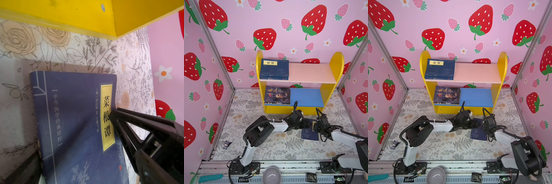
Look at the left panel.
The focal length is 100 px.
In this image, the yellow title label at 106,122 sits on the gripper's right.
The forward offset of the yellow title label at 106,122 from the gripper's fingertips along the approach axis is 62 mm.
